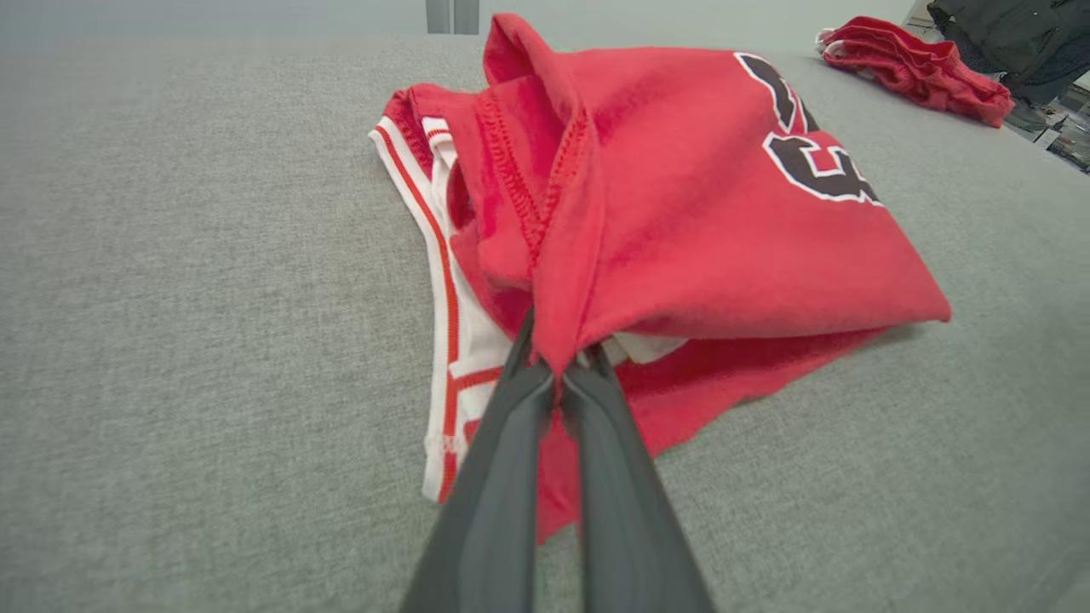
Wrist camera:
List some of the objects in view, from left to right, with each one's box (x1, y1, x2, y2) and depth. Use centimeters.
folded red cloth: [376, 14, 950, 538], 13.7 cm
folded red cloth: [817, 16, 1014, 128], 35.7 cm

